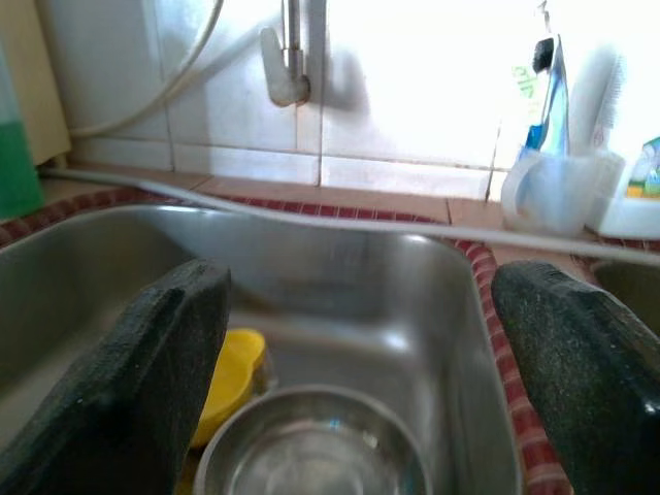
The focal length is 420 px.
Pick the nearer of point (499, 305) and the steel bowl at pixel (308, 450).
The nearer one is point (499, 305).
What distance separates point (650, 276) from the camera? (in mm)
Around 349 millimeters.
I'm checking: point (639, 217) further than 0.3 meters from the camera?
Yes
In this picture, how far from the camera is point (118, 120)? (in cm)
The camera is 49 centimeters from point (118, 120).
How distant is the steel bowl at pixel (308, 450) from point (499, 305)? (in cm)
Looks like 28 centimeters.
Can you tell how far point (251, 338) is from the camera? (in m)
Looks like 0.39 meters.
